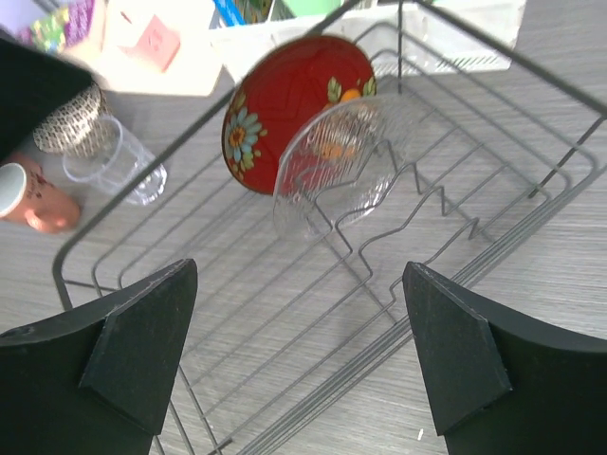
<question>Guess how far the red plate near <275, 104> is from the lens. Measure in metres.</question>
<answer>0.318m from the camera.</answer>
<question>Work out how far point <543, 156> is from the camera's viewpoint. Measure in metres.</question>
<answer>Estimated at 0.341m.</answer>
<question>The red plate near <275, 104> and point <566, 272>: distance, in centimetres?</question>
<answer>Approximately 28.1cm.</answer>
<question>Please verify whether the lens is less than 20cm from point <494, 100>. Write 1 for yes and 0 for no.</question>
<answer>0</answer>
